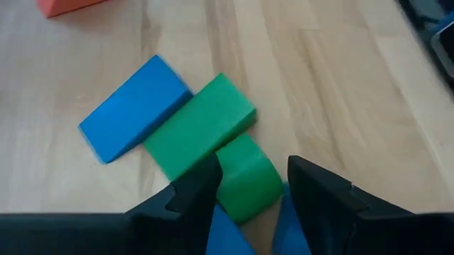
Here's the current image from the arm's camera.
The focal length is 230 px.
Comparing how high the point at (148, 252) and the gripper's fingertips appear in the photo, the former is lower.
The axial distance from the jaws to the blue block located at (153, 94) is 19 mm.
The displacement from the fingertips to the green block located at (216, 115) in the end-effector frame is 16 mm left, 22 mm up and 18 mm forward.
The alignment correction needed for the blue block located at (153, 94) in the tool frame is 48 mm left and 32 mm up.
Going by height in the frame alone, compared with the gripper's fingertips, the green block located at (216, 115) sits higher.
